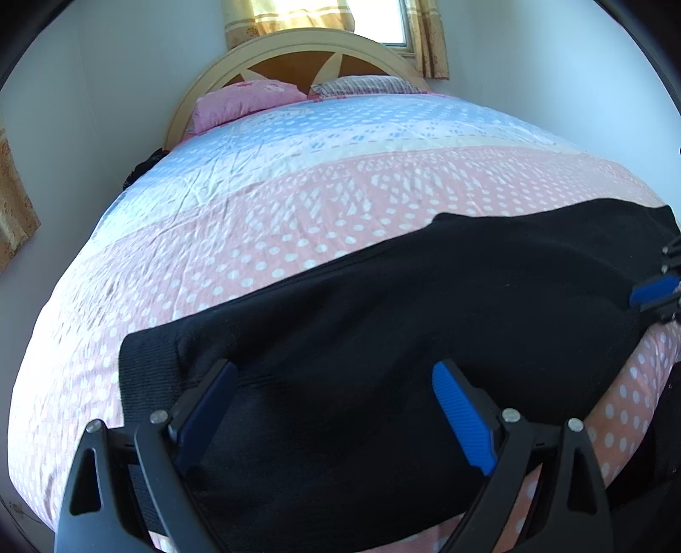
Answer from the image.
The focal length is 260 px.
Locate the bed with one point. 298,204
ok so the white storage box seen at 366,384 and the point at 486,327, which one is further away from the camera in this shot I can't tell, because I don't see any white storage box.
